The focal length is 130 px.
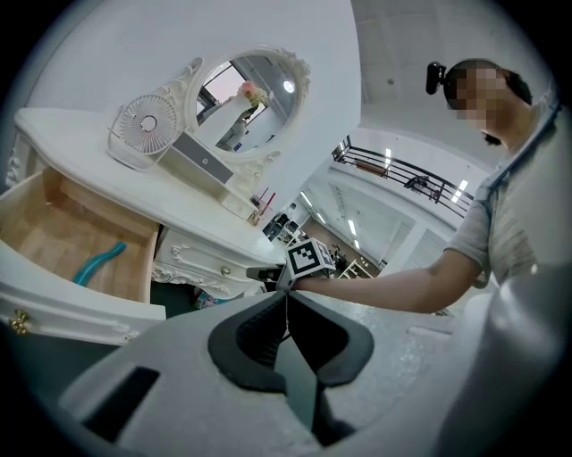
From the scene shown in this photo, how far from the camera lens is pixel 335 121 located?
0.827 m

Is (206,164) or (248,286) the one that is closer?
(206,164)

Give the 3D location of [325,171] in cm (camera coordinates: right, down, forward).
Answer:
(108.1, -152.0, 353.0)

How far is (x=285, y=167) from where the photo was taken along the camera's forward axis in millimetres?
813

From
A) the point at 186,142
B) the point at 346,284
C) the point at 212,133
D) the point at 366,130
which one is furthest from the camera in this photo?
the point at 366,130

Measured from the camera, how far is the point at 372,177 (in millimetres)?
2620

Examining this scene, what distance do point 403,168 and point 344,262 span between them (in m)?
3.623

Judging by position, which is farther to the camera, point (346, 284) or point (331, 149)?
point (331, 149)

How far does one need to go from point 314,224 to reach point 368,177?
282.0 centimetres

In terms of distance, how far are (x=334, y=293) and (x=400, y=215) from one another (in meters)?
2.983

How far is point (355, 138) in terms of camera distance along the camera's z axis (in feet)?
11.818

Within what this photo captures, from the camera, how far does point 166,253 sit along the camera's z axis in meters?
0.281

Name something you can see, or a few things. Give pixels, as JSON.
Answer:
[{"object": "drawer", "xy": [62, 245]}]

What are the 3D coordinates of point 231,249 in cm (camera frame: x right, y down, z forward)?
(-16.2, 6.7, 37.2)

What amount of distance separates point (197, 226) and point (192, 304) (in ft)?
2.993

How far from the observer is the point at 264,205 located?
28.37 inches

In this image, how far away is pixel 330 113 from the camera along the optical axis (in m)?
0.751

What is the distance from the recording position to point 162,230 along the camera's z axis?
0.905ft
